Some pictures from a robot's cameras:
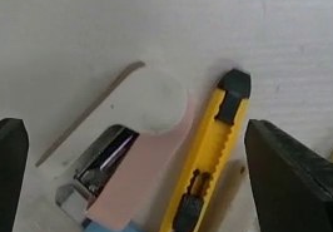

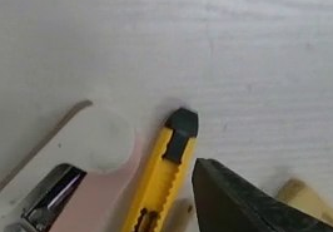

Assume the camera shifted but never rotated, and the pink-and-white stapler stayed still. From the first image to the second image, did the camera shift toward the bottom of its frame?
No

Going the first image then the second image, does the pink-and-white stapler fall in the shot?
Yes

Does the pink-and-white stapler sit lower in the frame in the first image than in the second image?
No

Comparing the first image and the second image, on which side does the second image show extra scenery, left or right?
Right

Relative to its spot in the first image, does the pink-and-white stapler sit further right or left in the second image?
Left

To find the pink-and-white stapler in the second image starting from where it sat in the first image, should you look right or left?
Left

